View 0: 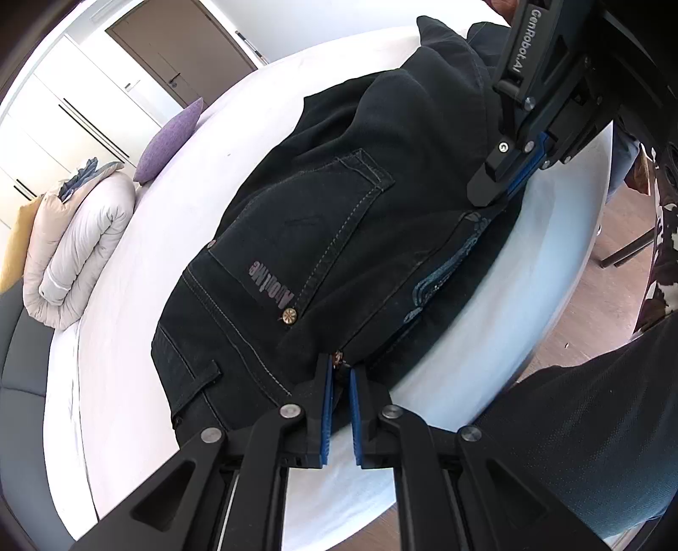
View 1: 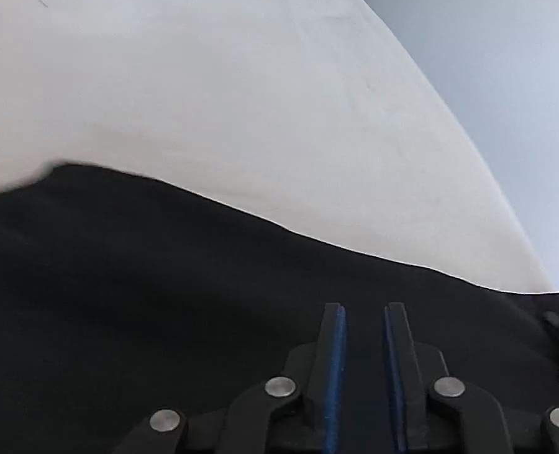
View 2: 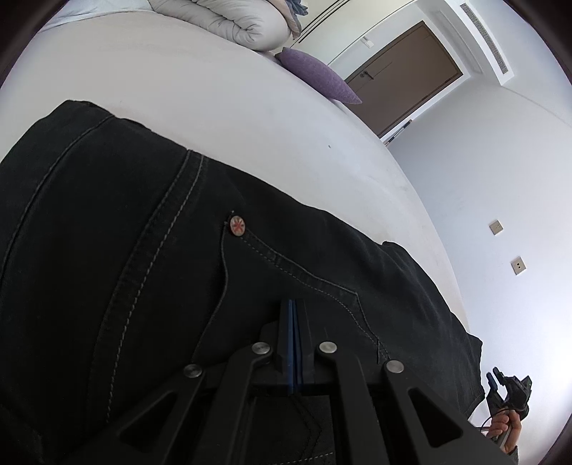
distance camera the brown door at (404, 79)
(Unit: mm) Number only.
1805
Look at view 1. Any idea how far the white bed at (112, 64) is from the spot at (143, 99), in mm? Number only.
46
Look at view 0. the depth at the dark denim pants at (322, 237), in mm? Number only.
164
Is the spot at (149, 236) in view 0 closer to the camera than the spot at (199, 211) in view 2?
no
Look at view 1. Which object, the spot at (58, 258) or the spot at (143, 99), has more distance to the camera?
spot at (143, 99)
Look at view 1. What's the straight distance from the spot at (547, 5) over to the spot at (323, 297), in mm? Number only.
1564
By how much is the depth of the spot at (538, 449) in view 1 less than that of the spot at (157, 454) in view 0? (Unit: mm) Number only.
151
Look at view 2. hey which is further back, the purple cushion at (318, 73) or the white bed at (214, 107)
purple cushion
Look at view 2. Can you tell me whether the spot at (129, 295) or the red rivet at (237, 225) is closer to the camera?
spot at (129, 295)
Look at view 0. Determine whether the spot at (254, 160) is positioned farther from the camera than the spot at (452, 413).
yes
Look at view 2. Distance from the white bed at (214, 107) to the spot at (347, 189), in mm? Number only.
205
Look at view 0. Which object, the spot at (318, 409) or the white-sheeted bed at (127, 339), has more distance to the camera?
white-sheeted bed at (127, 339)
